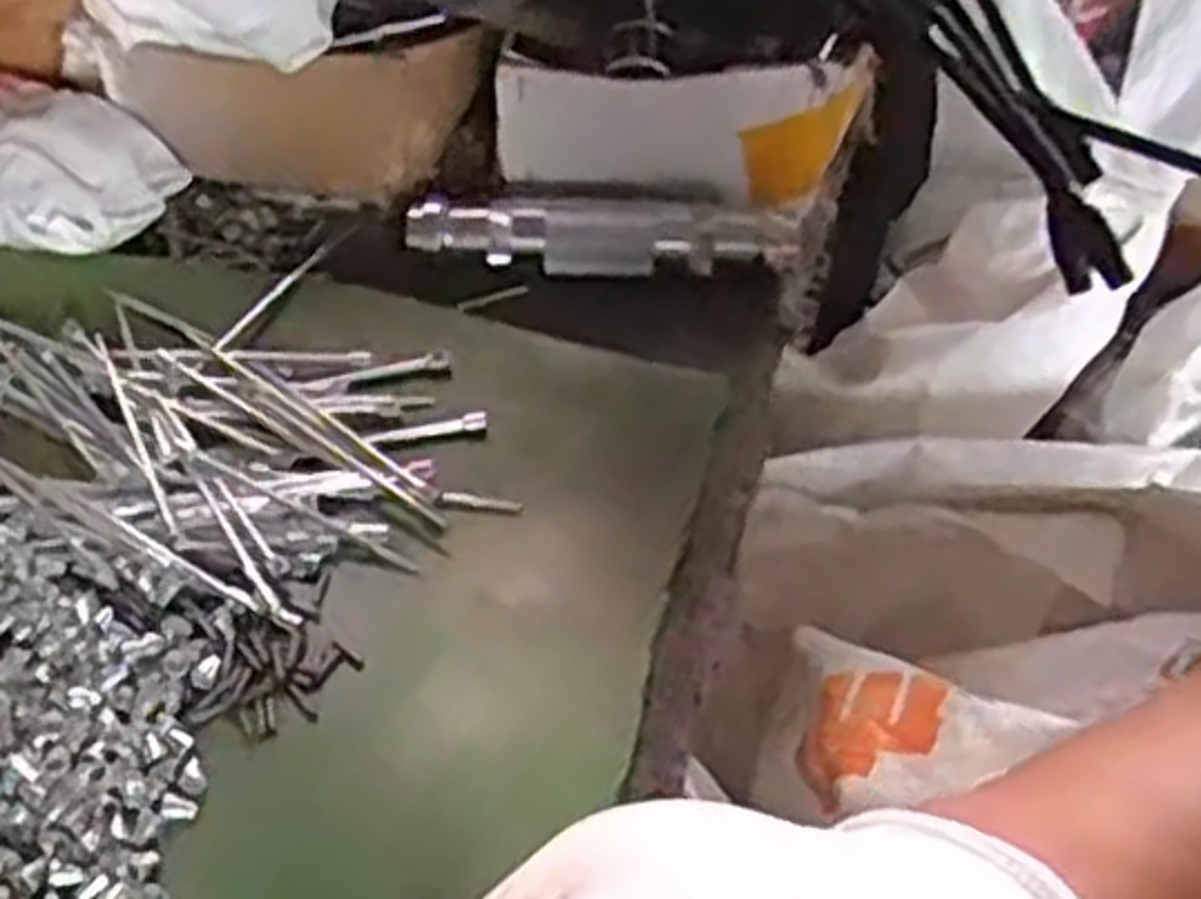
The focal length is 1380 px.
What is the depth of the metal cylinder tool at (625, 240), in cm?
51.2
